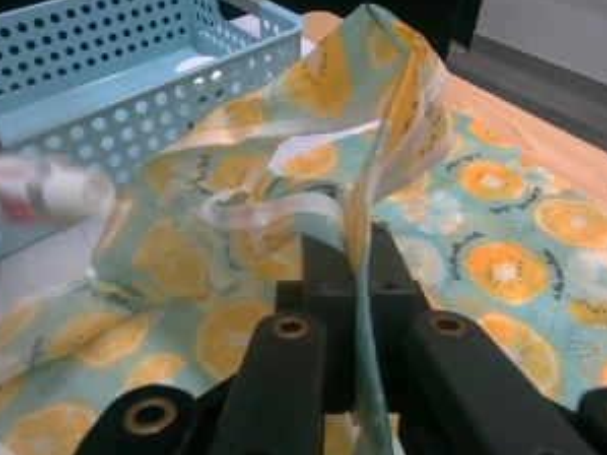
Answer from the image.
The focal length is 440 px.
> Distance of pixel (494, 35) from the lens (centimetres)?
173.1 centimetres
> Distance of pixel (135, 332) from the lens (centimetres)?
25.6 centimetres
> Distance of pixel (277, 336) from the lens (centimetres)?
7.0 centimetres
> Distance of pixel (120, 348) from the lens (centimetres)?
24.9 centimetres
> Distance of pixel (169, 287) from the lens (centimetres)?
25.9 centimetres
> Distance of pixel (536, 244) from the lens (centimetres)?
28.1 centimetres
